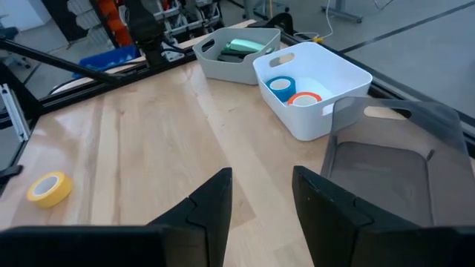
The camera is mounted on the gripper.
### Distance from the end of the fingers to the blue tape roll, please. Use mm. A rough figure will do. Number only.
412

